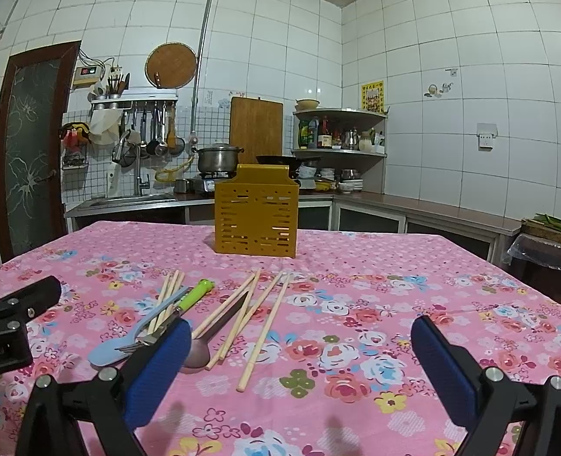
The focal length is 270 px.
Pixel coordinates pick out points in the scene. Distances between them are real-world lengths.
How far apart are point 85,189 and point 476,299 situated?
6.325 ft

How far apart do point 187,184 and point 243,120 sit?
0.63 meters

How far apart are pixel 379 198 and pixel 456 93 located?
3.074 ft

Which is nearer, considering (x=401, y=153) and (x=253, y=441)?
(x=253, y=441)

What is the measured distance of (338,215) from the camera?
1.63m

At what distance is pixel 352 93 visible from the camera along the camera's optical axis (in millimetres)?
2132

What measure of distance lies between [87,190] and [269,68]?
1606 mm

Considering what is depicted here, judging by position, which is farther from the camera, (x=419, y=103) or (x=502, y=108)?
(x=419, y=103)

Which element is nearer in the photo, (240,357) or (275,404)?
(275,404)

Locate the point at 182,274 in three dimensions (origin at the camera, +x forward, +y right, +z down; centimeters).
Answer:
(37.4, -14.7, 6.7)

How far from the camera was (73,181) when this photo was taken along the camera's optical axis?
4.349 feet

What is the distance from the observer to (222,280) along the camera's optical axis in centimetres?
36.9

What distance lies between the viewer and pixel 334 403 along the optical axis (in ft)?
0.52

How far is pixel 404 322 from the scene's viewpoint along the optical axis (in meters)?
0.26

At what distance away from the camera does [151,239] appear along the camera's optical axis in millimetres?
543

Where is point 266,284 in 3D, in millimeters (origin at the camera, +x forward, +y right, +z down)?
(362, -19, 78)

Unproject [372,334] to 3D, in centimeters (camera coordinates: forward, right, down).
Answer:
(24.6, 9.3, 10.8)

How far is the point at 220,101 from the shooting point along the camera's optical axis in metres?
1.72

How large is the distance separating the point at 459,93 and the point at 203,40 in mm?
1798

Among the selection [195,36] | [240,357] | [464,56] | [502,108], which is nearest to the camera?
[240,357]

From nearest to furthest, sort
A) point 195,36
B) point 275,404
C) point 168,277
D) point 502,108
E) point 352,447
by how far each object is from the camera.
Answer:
point 352,447
point 275,404
point 168,277
point 502,108
point 195,36

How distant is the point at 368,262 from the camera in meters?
0.45

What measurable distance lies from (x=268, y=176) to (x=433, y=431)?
493 mm
